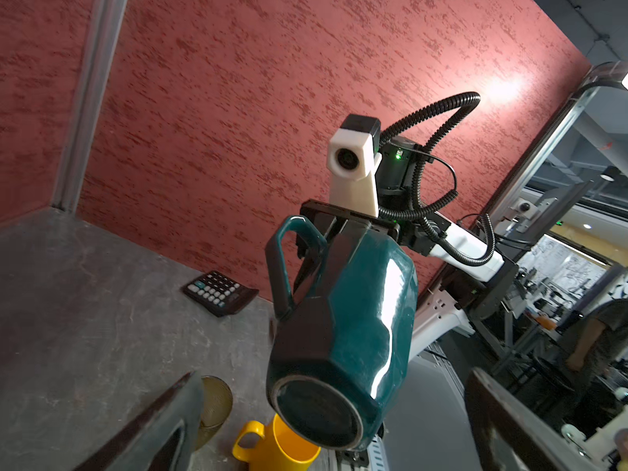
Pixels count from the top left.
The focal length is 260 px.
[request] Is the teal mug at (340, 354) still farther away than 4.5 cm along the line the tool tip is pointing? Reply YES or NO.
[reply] NO
